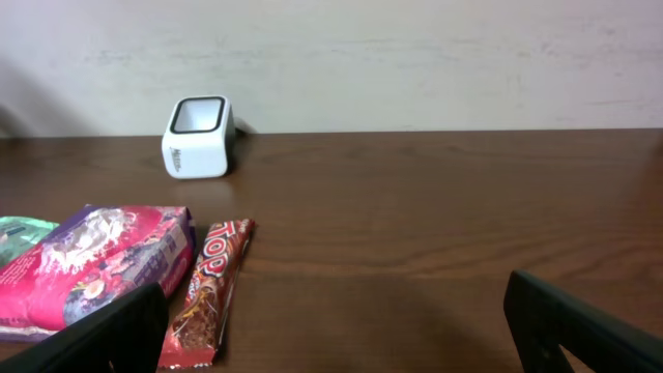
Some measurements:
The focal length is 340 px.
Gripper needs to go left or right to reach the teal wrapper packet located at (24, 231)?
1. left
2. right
1.
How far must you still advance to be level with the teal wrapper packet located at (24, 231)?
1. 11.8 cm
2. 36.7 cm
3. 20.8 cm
3.
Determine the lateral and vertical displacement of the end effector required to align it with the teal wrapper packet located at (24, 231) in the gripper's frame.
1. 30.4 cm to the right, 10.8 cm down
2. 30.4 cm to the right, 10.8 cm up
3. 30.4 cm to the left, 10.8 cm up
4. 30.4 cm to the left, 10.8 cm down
4.
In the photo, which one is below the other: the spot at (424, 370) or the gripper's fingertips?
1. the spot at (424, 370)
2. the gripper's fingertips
1.
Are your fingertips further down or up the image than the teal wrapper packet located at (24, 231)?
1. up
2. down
2.
